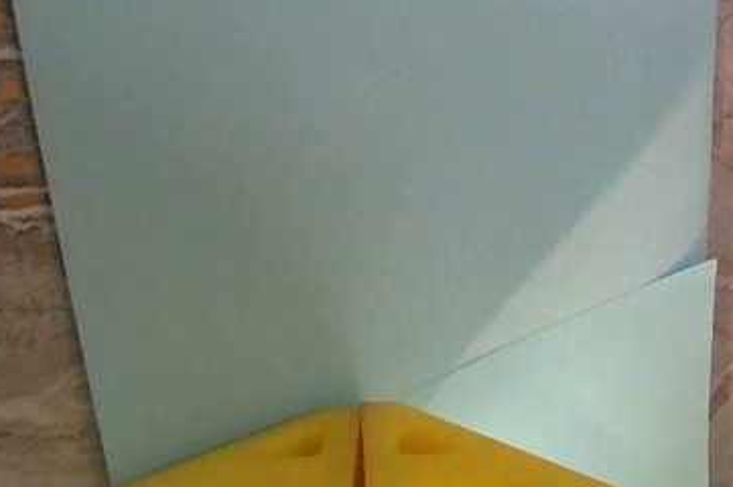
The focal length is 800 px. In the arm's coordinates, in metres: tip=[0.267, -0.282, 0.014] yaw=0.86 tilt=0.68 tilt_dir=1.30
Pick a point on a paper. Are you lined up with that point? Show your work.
Paper: at (352, 5)
Going straight down, the gripper lands at: (348, 443)
Error right in the image ≈ 0.000 m
Error up in the image ≈ 0.050 m
Image right, in the arm's axes = (cos(yaw), sin(yaw)) = (cos(0.86), sin(0.86)) = (0.652, 0.758)
Image up, in the arm's axes = (-sin(yaw), cos(yaw)) = (-0.758, 0.652)
Move = error right × image right + error up × image up = 0.000 × (0.652, 0.758) + 0.050 × (-0.758, 0.652) = (-0.038, 0.033) m
Goal = tip + move = (0.267, -0.282) + (-0.038, 0.033) = (0.229, -0.249) m
Distance to move = √((-0.038)² + 0.033²) = 0.050 m
Lined up (within 0.02 m)? 0.050 ≥ 0.02, so no
